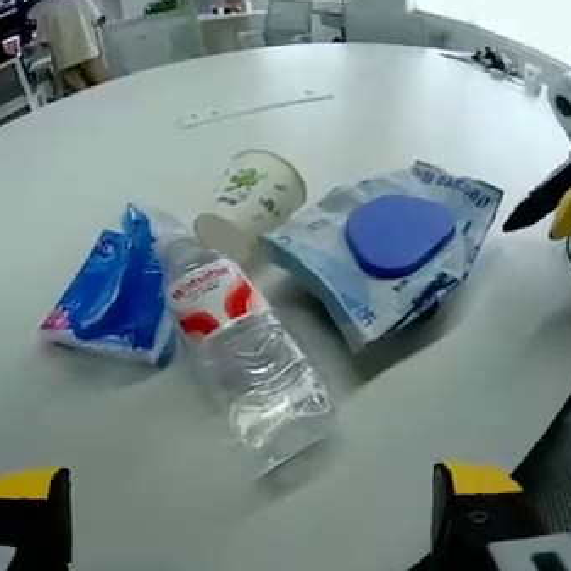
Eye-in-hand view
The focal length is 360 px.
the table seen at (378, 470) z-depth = 0.183 meters
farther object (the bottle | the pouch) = The pouch
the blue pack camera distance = 0.244 meters
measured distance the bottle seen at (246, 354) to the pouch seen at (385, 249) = 0.131 meters
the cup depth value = 0.259 meters
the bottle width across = 0.052 meters
